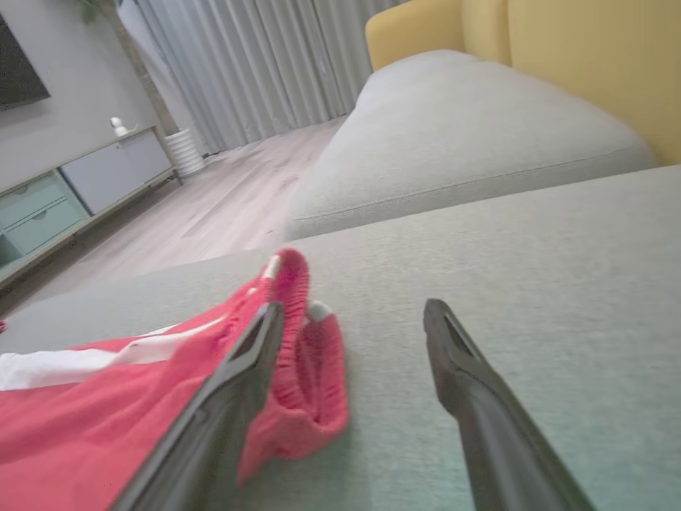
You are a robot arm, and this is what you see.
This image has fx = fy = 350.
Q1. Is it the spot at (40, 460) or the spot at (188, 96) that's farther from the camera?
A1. spot at (188, 96)

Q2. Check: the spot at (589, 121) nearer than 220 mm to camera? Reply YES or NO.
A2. NO

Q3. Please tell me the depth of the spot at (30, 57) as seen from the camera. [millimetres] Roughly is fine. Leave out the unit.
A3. 2326

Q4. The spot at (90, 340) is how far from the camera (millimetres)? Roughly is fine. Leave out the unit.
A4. 318

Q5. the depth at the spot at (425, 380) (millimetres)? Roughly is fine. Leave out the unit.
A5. 167

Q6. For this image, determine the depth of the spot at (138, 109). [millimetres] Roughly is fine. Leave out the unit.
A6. 3139

